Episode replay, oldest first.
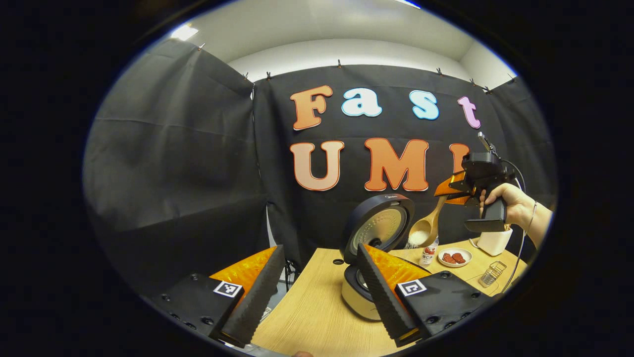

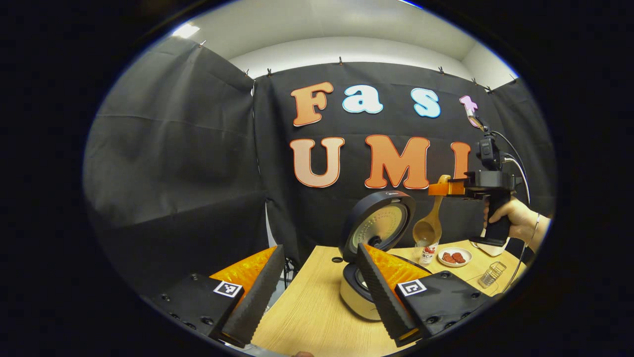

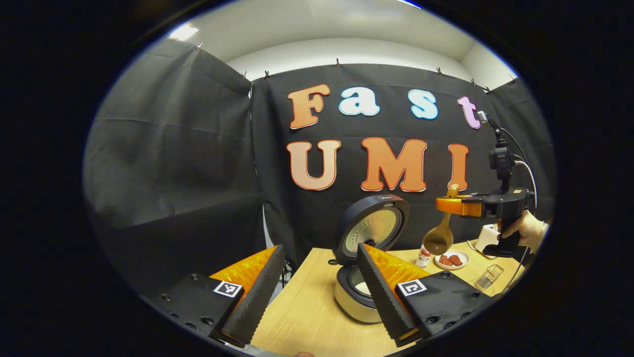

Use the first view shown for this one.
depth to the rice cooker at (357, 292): 294 millimeters
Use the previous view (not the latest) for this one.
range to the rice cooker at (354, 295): 296 millimeters
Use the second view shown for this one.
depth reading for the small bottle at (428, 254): 484 millimeters
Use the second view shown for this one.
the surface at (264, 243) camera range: 985 millimeters
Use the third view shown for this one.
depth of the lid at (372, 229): 413 millimeters
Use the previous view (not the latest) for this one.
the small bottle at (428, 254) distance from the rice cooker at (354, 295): 428 millimeters
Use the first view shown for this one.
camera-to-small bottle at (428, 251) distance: 491 millimeters
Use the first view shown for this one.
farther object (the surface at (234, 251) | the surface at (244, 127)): the surface at (244, 127)
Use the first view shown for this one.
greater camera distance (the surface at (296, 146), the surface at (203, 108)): the surface at (296, 146)
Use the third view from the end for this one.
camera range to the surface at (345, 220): 872 millimeters
